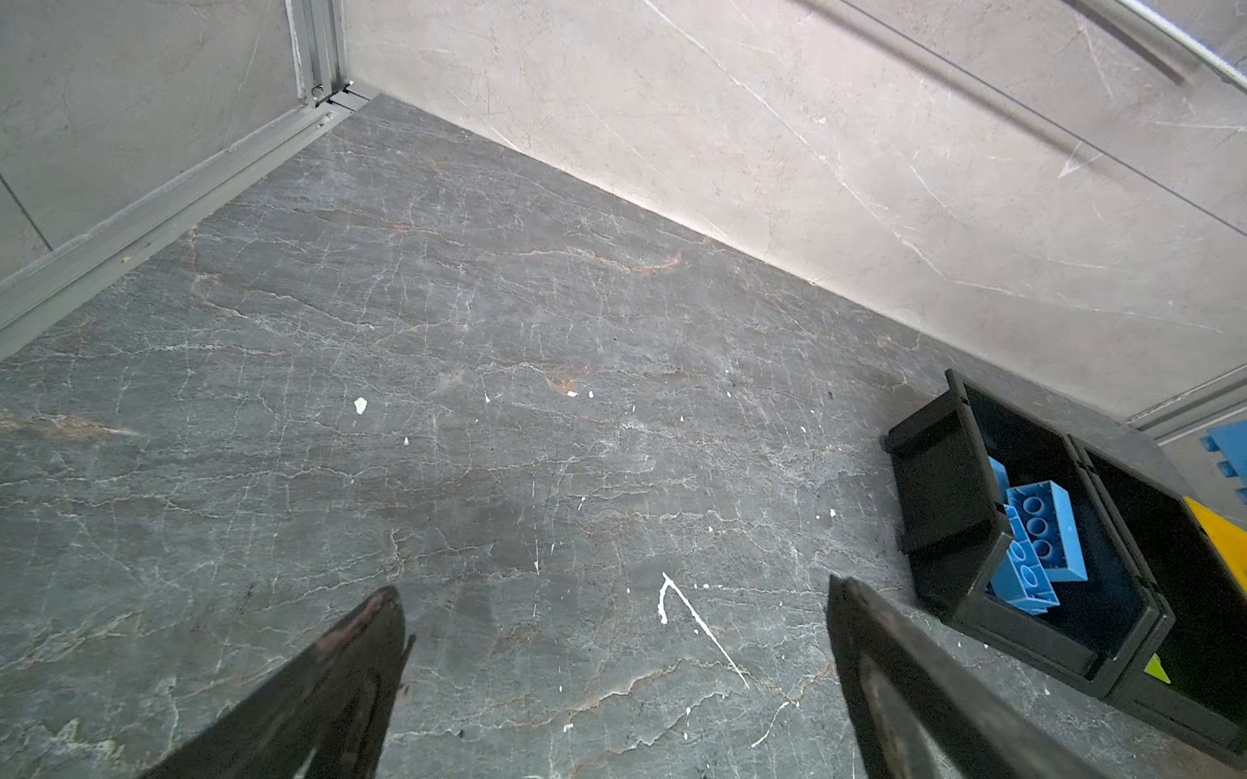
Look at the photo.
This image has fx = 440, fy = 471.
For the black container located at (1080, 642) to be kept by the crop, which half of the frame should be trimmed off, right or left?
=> left
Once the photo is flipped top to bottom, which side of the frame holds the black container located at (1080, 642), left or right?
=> right
